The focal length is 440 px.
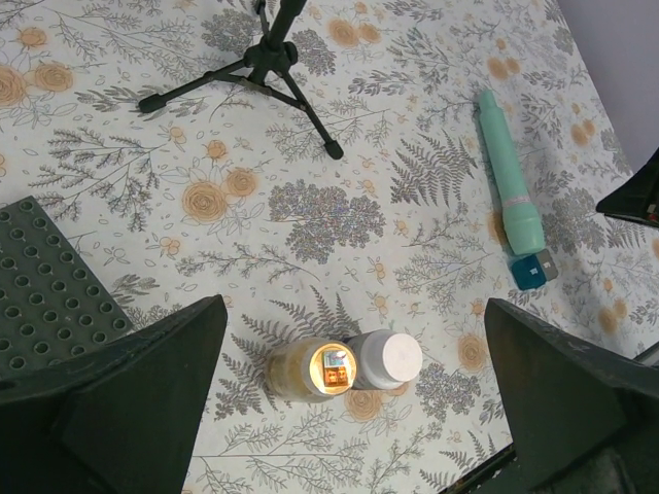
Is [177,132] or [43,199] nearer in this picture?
[43,199]

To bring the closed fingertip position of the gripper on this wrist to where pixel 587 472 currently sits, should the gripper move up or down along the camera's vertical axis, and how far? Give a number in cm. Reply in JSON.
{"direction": "down", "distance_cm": 2.2}

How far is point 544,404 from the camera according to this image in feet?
0.32

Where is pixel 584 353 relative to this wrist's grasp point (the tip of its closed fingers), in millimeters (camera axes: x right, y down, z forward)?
(48, 3, -56)

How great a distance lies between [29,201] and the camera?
0.35 m

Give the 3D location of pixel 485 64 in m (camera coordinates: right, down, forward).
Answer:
(0.235, -0.274, 0.649)

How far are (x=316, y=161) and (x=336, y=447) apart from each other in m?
0.28

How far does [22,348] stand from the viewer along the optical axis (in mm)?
324

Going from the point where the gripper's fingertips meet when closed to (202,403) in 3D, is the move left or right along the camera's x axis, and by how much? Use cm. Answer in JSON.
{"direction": "left", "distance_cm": 4.5}

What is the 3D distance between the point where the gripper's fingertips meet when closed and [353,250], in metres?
0.32

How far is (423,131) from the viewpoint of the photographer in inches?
21.87

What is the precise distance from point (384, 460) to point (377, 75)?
438 millimetres

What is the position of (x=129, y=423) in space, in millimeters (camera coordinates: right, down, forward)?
(-40, 35, 91)

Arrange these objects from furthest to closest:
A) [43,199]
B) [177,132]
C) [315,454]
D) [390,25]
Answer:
[390,25] > [177,132] > [315,454] > [43,199]

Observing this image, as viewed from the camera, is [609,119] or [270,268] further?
[609,119]

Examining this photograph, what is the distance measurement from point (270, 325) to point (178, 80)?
25.2cm

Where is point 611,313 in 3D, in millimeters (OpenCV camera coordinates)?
(408, 96, 609)

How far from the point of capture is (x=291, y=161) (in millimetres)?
465

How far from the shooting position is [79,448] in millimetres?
75

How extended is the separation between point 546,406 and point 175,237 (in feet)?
1.16

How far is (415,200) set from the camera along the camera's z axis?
1.699ft

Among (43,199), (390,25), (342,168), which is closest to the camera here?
(43,199)

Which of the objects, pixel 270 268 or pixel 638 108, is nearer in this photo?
pixel 270 268

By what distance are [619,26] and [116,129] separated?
2.721ft

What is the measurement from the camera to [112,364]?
0.09 meters

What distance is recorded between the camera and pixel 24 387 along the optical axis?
0.248ft
